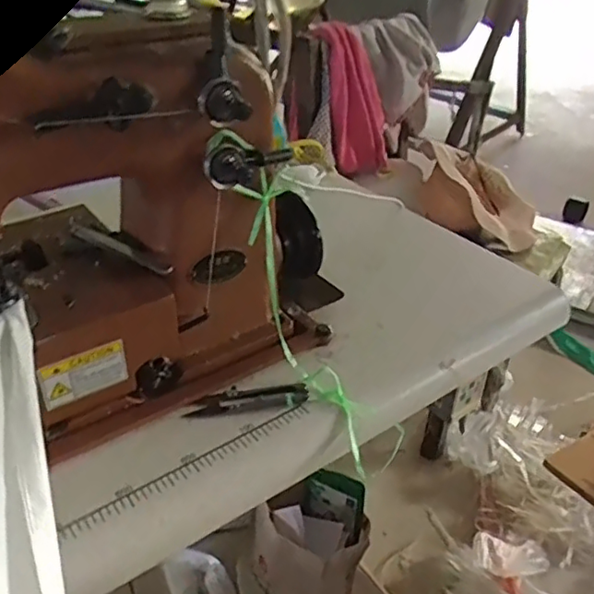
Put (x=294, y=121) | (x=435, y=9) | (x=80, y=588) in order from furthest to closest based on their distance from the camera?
(x=435, y=9) > (x=294, y=121) > (x=80, y=588)

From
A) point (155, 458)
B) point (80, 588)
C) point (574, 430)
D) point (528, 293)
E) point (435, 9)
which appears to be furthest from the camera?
point (435, 9)

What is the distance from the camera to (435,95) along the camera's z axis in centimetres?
248.8

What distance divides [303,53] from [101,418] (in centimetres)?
89.9

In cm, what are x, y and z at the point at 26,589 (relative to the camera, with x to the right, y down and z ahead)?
(-13.4, 14.4, 29.6)

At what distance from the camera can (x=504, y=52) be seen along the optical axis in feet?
8.28

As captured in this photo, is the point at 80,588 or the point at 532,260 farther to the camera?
the point at 532,260

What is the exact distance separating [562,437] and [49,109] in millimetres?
1324

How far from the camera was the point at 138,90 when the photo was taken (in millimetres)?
387

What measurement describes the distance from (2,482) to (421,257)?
1.754 feet

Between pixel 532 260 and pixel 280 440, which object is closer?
pixel 280 440

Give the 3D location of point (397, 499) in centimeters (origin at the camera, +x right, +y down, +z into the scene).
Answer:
(20.8, 41.7, 123.5)

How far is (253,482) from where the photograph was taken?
0.46m

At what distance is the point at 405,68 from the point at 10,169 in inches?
44.10

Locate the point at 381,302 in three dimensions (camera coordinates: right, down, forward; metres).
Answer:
(0.104, 0.006, 0.740)

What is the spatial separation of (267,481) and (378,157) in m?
0.96

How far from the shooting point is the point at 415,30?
1437 millimetres

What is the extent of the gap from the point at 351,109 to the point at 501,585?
95.5cm

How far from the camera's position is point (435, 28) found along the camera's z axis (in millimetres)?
2655

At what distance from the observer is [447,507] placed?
125.8 cm

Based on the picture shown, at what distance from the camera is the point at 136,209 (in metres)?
0.50

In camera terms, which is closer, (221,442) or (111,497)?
(111,497)

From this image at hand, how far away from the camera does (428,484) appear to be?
4.214ft
